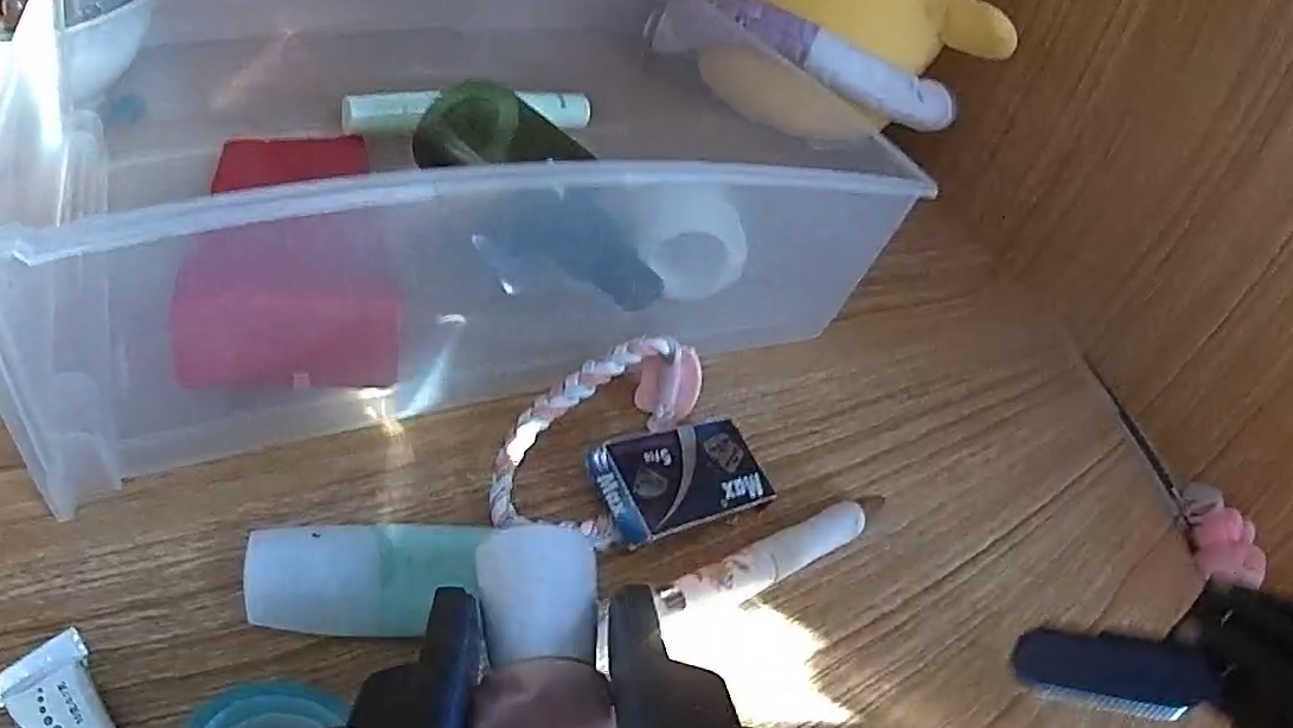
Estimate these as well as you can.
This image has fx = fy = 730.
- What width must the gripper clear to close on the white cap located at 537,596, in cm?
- It's about 1.8 cm across.
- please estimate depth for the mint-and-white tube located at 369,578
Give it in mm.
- 141 mm or so.
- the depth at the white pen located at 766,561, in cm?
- Somewhere near 17.1 cm.
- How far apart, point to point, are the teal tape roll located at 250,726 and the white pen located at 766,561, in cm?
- About 12.2 cm apart.
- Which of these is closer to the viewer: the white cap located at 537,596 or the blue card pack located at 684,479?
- Closer: the white cap
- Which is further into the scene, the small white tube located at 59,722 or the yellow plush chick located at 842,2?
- I'd go with the yellow plush chick.
